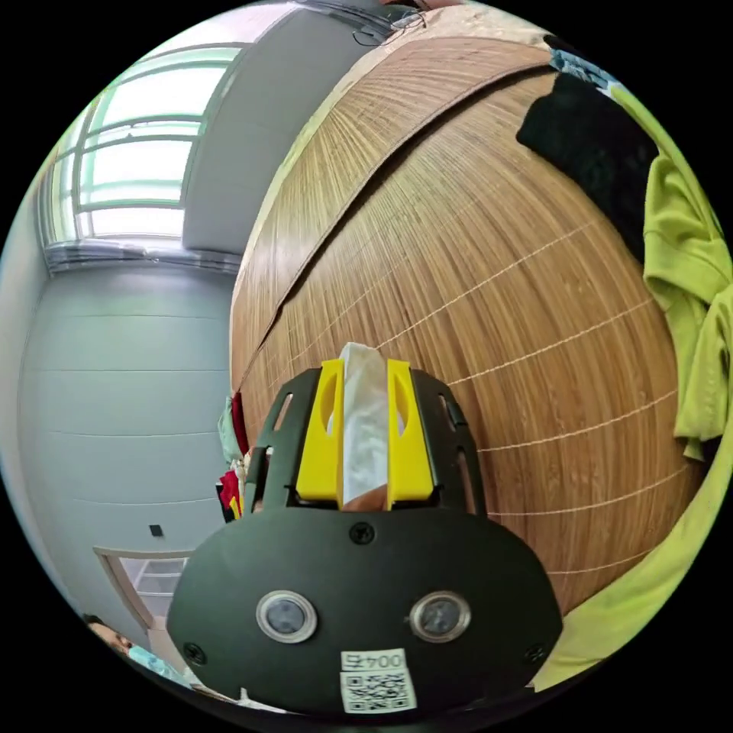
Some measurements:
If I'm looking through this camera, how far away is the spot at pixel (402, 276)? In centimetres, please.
Approximately 19.7 cm.
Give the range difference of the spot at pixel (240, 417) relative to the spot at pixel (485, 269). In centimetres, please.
Approximately 76.0 cm.
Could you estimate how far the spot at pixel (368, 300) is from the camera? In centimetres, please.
Approximately 23.5 cm.
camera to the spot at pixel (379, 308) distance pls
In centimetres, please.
Approximately 22.2 cm.
